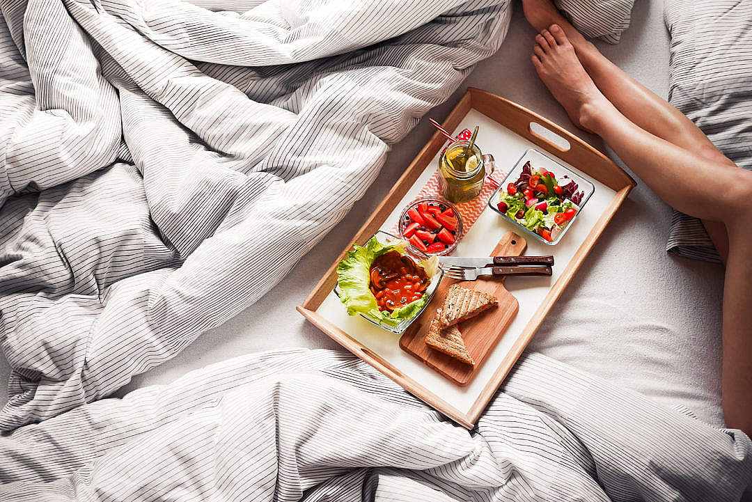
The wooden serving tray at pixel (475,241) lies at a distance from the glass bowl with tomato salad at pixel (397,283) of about 17 cm.
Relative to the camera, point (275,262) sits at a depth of 133 cm.
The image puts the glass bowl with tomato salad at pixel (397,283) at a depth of 130 cm.
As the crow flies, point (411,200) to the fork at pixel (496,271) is 21 cm.
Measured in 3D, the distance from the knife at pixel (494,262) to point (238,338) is 48 cm.
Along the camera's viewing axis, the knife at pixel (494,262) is 131 cm out.
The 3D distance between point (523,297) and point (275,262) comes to 45 cm.
